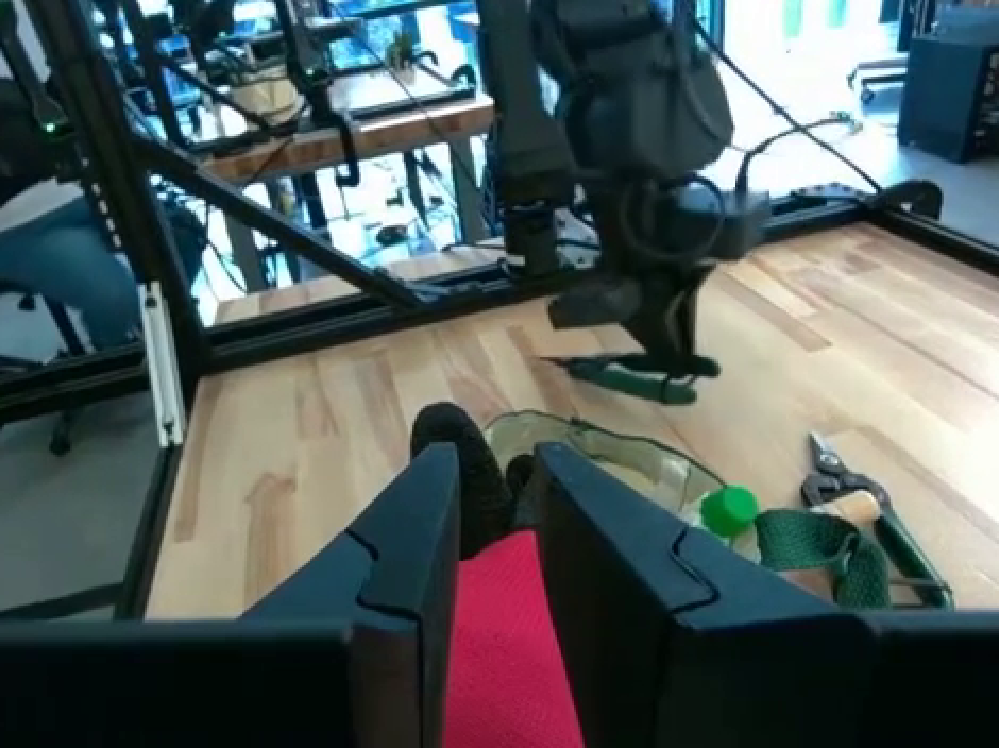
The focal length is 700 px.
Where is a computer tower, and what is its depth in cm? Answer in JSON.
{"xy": [963, 100], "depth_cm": 290.7}
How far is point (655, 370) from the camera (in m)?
0.511
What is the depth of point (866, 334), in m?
0.561
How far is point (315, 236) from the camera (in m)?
0.652
